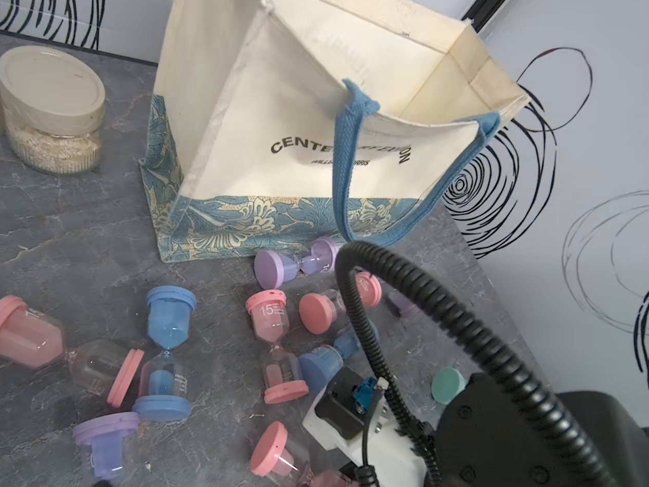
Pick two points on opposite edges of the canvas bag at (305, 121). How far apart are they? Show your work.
Actual size: about 33.3 cm
Opposite edges: (149, 121), (505, 121)
Size in the image = 505 - 149 = 356 px
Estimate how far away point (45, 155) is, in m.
0.315
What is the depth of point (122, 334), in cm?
30.5
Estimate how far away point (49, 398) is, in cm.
26.1
